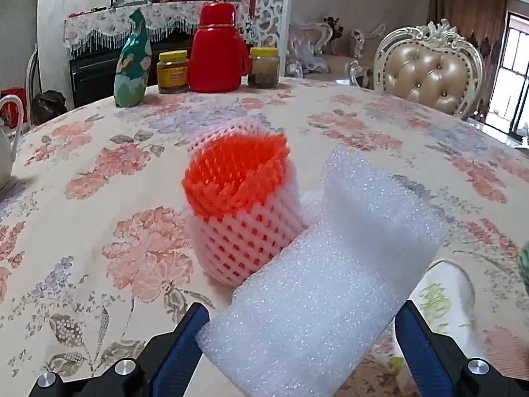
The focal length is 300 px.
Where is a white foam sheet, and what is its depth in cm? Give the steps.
Pixel: (316, 299)
Edge pixels: (279, 254), (384, 331)
Span in the image = √((384 - 279)² + (331 - 254)²) = 130 px
Actual span ≈ 4.9 cm
Distance = focal length · actual span / span in the image = 300 · 4.9 / 130 = 11.3 cm
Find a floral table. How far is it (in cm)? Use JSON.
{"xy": [60, 251], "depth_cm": 20.6}
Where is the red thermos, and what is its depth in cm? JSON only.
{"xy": [217, 50], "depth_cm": 60.3}
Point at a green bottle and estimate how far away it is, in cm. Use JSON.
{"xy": [132, 67], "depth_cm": 51.8}
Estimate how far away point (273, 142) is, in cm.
16.8
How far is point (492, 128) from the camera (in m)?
4.102
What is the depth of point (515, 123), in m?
3.885
